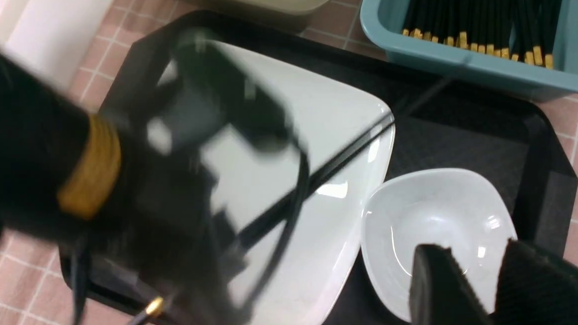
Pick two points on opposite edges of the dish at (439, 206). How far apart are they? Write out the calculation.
Physical span: about 12.9 cm
Edge pixels: (362, 251), (516, 235)
Span in pixels = sqrt((516 - 362)^2 + (251 - 235)^2) = 155 px
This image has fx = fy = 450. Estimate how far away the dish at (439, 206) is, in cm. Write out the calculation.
Depth = focal length * physical span / span in pixels = 450 * 12.9 / 155 = 37.5 cm
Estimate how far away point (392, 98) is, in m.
0.451
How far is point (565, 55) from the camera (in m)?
0.454
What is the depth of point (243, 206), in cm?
42.6
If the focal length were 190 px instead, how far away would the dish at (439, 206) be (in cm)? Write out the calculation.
Depth = focal length * physical span / span in pixels = 190 * 12.9 / 155 = 15.8 cm
